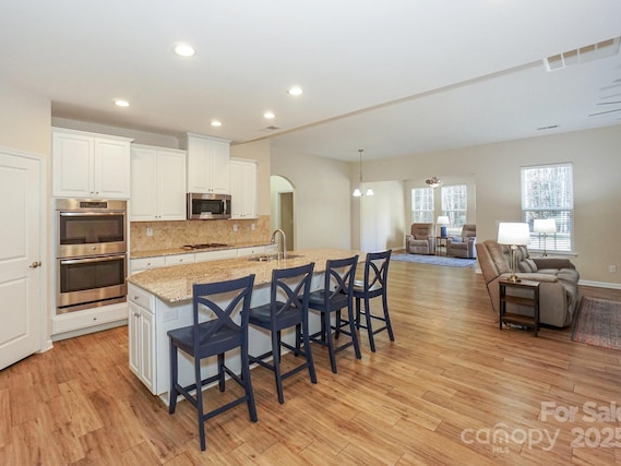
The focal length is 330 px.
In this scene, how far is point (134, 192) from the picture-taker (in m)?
4.40

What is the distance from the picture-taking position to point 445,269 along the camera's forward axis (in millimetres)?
8142

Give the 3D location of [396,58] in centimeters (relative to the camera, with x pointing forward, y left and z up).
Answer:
(273, -71, 143)

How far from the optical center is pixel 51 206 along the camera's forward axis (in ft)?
11.5

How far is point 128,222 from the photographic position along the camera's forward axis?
4.09 metres

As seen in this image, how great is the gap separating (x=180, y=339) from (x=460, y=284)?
18.6 feet

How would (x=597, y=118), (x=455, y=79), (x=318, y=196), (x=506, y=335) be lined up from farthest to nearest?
(x=318, y=196) > (x=597, y=118) > (x=506, y=335) > (x=455, y=79)

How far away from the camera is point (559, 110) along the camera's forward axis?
4.98 m

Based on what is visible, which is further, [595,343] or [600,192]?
[600,192]

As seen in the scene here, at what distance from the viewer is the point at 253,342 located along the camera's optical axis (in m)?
2.95

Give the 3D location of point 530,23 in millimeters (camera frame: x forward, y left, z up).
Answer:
(2265, -1489, 1418)

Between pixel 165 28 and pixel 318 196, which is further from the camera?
pixel 318 196

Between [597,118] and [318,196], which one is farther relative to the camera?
[318,196]

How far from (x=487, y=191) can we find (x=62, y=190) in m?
7.59

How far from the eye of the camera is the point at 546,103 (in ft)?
15.1

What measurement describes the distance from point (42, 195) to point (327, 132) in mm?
4442

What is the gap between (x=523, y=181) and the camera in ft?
22.6

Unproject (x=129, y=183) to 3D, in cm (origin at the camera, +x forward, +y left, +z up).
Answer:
(412, 229, 62)

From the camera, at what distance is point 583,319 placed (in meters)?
4.31

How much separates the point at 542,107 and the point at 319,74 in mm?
3707

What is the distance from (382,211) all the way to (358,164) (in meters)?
2.45

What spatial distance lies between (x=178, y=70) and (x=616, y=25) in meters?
3.31

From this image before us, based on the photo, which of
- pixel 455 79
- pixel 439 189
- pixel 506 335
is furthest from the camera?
pixel 439 189
